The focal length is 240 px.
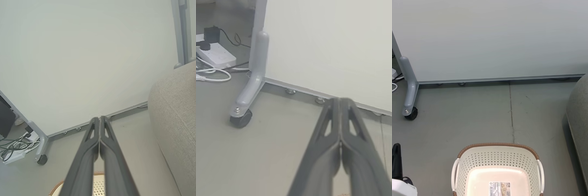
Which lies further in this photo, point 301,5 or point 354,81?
point 354,81

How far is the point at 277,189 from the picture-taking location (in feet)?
2.08

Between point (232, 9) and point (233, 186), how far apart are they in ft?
3.87

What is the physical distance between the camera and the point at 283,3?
27.16 inches

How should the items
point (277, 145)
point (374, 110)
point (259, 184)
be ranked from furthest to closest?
point (374, 110) > point (277, 145) > point (259, 184)

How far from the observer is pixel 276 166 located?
0.69 metres

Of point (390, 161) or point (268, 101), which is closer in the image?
point (390, 161)

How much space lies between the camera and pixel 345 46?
727 millimetres

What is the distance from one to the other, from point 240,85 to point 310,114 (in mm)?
282

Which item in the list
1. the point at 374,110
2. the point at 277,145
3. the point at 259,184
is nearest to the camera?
the point at 259,184

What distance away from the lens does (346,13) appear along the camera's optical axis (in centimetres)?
66.3

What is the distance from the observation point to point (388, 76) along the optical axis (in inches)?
29.72

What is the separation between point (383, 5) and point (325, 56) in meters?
0.24

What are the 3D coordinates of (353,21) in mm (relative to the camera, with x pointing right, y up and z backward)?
(175, 227, -674)

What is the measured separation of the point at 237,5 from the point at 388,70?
3.842 feet

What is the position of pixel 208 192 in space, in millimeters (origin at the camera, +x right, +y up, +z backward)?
(-196, -222, -608)

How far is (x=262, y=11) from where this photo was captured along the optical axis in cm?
71.8

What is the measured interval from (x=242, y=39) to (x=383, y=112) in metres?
0.78

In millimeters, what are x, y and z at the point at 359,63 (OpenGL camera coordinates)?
(214, 113, -752)

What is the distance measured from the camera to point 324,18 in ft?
2.26

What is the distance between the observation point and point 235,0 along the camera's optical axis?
1626 millimetres

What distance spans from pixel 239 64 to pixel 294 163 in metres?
0.53

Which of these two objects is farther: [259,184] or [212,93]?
[212,93]
